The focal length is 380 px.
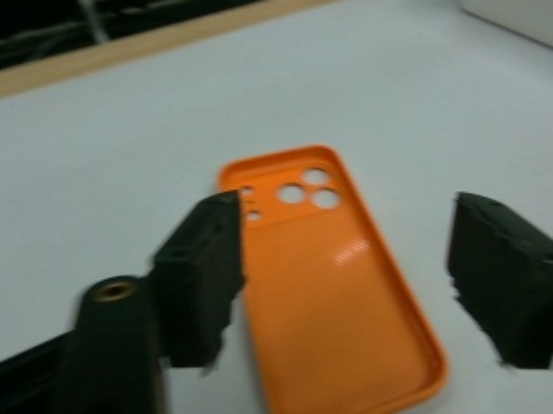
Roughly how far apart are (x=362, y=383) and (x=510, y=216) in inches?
4.07

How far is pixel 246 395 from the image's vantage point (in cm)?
15.5

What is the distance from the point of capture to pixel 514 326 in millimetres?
72

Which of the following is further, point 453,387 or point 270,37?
point 270,37

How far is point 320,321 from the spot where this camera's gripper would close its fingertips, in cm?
7.6

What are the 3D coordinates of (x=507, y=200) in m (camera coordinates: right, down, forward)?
(0.139, -0.004, 0.213)

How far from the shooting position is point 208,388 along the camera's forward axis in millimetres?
158

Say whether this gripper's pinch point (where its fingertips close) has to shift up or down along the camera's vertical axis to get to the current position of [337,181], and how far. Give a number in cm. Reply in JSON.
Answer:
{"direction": "up", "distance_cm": 2.3}

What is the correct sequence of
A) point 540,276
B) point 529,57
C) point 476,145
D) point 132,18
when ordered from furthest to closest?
point 132,18 → point 529,57 → point 476,145 → point 540,276

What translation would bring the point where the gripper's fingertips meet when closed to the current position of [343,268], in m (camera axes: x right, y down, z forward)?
(0.014, 0.024, 0.078)

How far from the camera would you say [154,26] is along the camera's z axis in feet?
6.04

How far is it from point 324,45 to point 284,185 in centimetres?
18.9

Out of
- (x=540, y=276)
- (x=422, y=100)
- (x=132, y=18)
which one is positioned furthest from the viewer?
(x=132, y=18)

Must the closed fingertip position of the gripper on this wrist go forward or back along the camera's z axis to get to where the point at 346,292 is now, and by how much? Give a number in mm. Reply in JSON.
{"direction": "forward", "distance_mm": 69}

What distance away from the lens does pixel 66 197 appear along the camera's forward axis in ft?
0.78

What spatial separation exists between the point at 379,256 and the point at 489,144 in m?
0.13

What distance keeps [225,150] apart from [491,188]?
0.17 m

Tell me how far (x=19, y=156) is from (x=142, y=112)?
0.08 metres

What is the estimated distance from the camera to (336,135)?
26.3 cm

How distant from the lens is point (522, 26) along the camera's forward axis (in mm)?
340

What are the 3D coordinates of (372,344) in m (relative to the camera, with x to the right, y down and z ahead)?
(0.043, 0.061, 0.163)

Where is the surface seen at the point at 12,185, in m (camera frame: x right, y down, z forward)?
(-0.163, -0.013, 0.249)

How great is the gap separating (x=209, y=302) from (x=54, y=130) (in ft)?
0.87

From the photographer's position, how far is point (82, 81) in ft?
1.09

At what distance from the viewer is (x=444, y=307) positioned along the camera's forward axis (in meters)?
0.17

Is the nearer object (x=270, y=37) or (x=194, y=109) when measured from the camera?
(x=194, y=109)
